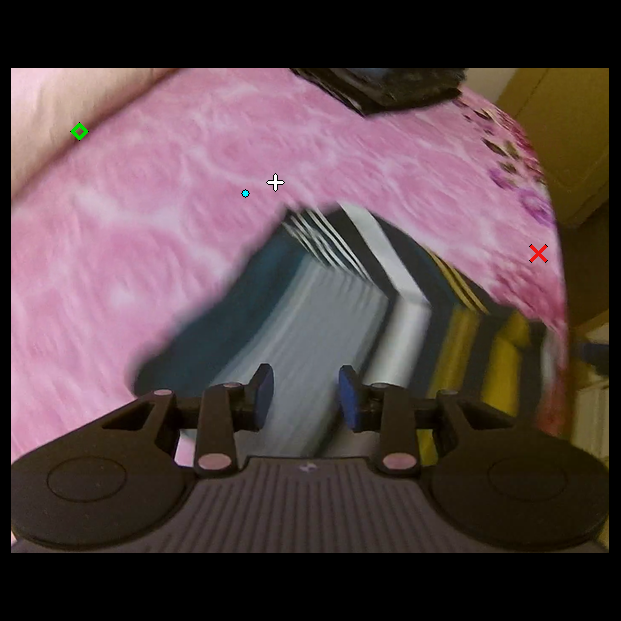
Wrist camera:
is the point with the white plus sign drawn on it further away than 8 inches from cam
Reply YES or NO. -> YES.
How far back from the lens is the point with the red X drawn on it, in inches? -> 14
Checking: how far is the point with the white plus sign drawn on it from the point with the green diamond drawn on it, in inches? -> 12
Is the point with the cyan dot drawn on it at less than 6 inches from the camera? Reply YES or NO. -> NO.
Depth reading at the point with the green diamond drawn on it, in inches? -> 12
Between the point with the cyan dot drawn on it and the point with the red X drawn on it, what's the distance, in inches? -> 16
